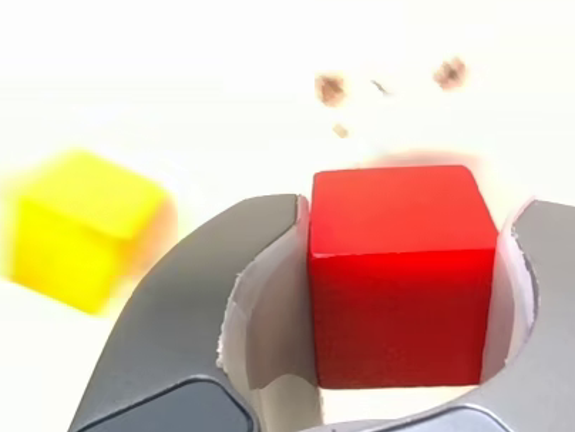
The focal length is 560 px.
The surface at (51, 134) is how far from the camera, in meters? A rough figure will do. 0.22 meters
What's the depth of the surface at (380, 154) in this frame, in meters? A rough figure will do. 0.20 meters
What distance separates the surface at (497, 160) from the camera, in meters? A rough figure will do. 0.20 meters
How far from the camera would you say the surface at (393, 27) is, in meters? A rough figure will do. 0.18 meters
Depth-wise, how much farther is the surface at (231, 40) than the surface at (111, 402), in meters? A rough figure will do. 0.12 meters
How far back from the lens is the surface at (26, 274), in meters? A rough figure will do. 0.21 meters
